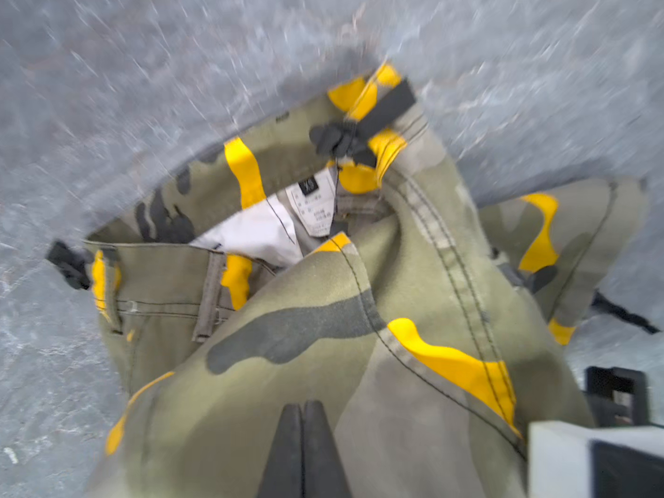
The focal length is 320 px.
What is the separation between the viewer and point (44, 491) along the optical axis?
9.71 inches

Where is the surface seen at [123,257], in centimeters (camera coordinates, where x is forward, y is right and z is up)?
(20.0, -14.3, -0.5)

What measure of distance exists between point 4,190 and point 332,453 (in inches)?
11.48

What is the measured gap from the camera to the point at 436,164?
181 millimetres

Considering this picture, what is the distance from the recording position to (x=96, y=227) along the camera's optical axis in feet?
0.727

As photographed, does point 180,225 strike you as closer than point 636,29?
Yes

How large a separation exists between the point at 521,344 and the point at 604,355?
7.67 inches

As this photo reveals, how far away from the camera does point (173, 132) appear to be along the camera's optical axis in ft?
0.723

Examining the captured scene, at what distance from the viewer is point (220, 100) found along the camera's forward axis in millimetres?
222

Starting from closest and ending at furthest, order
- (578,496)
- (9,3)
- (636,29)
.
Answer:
(578,496), (9,3), (636,29)

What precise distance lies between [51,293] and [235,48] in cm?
22.4

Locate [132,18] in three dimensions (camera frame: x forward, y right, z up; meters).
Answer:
(0.205, -0.141, 0.152)

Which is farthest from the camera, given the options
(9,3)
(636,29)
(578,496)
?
(636,29)

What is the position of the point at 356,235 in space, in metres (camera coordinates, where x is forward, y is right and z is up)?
(0.178, 0.012, 0.007)

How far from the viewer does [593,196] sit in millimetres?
246

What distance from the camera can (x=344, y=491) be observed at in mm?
64

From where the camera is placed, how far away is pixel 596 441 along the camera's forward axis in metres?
0.128

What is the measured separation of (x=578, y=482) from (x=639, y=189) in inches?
8.16

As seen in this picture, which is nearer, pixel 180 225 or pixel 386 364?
pixel 386 364

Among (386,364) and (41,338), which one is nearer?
(386,364)

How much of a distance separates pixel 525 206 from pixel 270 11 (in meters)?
0.225

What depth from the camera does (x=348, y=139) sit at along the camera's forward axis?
19.4cm

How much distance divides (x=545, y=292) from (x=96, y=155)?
0.354 metres
